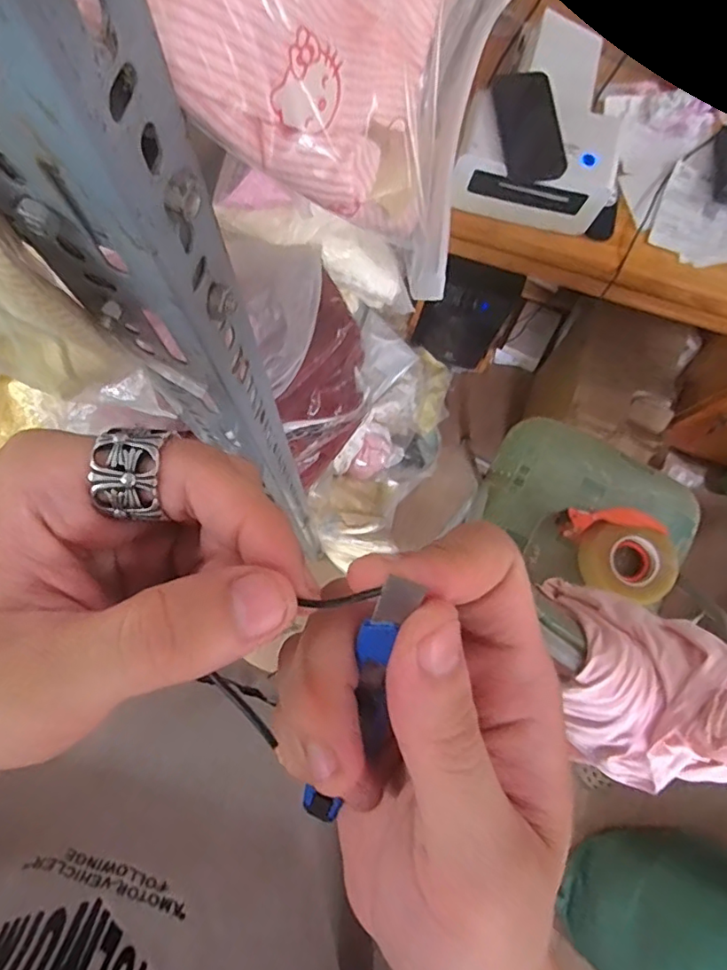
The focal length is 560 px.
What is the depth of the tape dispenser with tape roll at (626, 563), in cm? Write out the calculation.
Edge pixels: (558, 529), (679, 572)
Real span parallel to the image plane: about 22.4 cm
Span in pixels = sqrt((679 - 558)^2 + (572 - 529)^2) = 128 px
Distance = focal length * real span / span in pixels = 560 * 22.4 / 128 = 98.0 cm
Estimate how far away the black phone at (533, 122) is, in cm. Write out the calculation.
Edge pixels: (517, 72), (539, 183)
Real span parallel to the image plane: about 16.0 cm
Span in pixels = sqrt((539 - 517)^2 + (183 - 72)^2) = 113 px
Distance = focal length * real span / span in pixels = 560 * 16.0 / 113 = 79.3 cm
